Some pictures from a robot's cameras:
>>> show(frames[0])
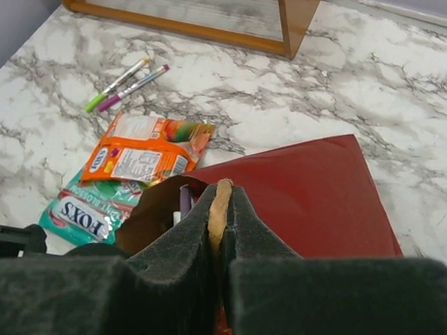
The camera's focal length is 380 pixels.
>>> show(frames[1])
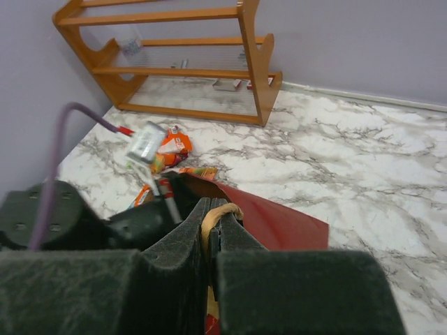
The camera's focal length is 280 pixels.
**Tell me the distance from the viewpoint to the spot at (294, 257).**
approximately 34 mm

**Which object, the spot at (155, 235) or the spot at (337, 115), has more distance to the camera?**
the spot at (337, 115)

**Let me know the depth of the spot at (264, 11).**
approximately 647 mm

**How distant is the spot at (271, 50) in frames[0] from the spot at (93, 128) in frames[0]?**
approximately 325 mm

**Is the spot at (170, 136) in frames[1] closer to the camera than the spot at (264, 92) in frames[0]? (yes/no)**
no

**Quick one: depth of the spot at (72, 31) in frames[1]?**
approximately 681 mm

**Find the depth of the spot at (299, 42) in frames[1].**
approximately 665 mm

